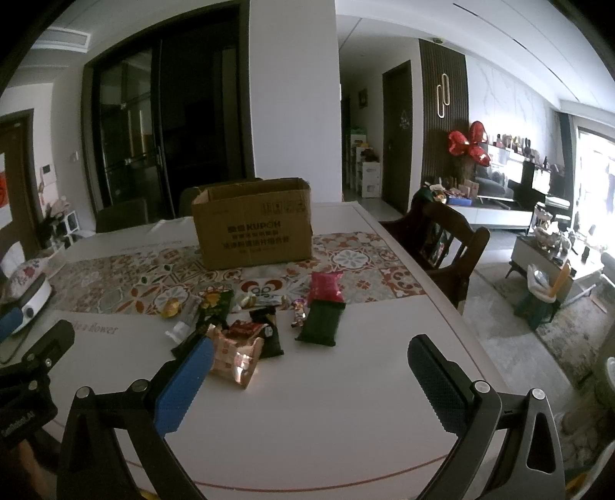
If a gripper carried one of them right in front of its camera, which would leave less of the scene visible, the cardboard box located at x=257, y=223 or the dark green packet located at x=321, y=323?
the cardboard box

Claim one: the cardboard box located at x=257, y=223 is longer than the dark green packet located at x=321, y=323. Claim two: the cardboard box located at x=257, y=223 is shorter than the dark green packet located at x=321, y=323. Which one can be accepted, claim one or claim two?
claim one

